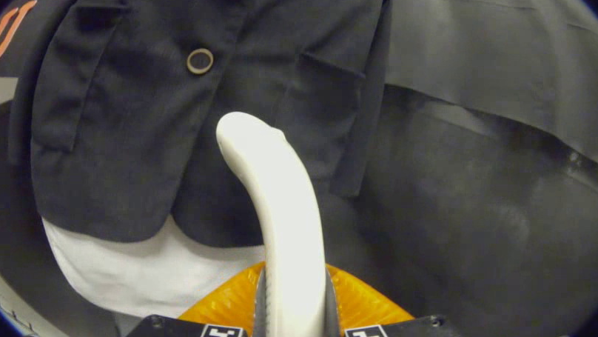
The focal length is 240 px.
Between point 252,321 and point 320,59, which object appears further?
point 320,59

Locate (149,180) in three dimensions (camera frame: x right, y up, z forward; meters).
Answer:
(-0.121, -0.011, 0.166)

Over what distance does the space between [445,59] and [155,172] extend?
1.680 ft

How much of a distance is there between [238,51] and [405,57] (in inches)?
15.90

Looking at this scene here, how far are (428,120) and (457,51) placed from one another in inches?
7.35

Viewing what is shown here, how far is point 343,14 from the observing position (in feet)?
0.623

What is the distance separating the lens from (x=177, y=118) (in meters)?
0.164

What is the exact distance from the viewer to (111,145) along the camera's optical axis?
14.3cm

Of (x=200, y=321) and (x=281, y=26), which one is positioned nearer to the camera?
(x=200, y=321)

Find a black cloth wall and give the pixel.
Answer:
(498,63)

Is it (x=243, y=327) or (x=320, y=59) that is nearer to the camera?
(x=243, y=327)

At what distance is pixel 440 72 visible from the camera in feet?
1.205

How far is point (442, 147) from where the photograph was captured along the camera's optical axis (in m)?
0.370

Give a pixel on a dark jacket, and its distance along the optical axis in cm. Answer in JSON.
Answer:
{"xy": [176, 92], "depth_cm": 15.6}

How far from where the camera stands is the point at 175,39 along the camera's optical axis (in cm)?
13.7

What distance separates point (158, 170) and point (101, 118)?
0.072 meters

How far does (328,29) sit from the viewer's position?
0.626 feet

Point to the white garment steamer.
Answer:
[280,211]

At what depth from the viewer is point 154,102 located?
151mm

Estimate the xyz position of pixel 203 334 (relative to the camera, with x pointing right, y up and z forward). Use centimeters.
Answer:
(-3.2, -6.3, 5.5)
